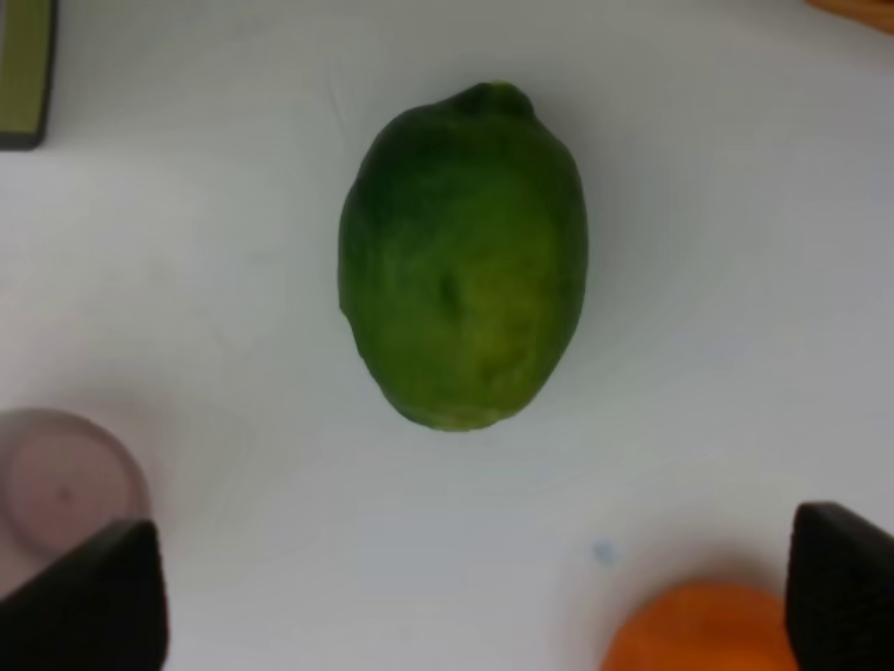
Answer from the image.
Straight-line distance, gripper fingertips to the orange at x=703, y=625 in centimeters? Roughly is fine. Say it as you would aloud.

Seventeen centimetres.

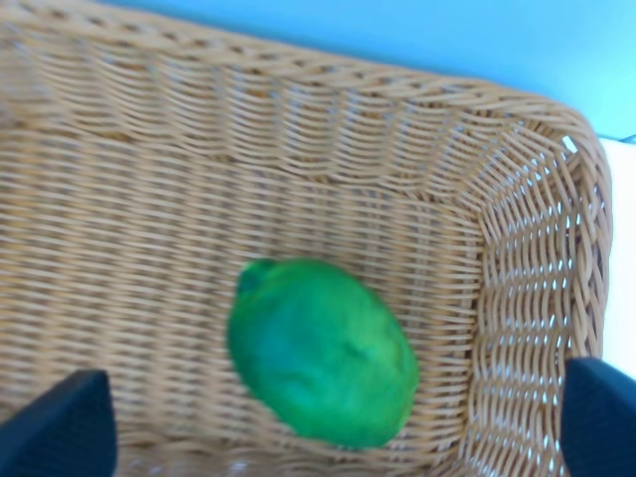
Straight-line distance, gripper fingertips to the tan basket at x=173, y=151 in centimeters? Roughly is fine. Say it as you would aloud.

Twenty-three centimetres.

